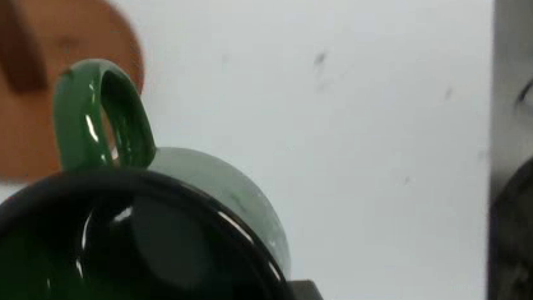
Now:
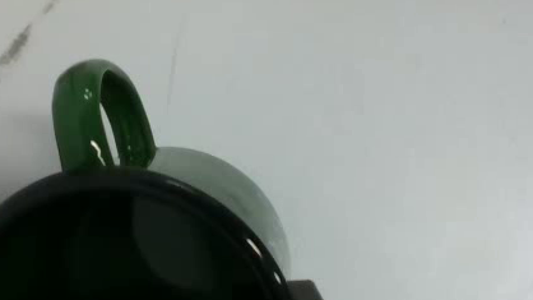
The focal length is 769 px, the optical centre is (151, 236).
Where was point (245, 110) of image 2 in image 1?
out of view
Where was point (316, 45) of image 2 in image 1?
out of view
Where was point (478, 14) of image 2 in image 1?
out of view
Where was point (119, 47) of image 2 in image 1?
hidden
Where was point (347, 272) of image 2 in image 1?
out of view
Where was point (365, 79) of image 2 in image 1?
out of view
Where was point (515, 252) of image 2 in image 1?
out of view
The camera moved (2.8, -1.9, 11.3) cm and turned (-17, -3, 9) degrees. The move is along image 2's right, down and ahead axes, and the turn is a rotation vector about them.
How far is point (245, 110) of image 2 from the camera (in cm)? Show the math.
Same point in image 1: out of view, so can't triangulate
Depth by eye ≈ 33.3 cm
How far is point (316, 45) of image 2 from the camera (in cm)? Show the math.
Same point in image 1: out of view, so can't triangulate
Depth by eye ≈ 32.9 cm
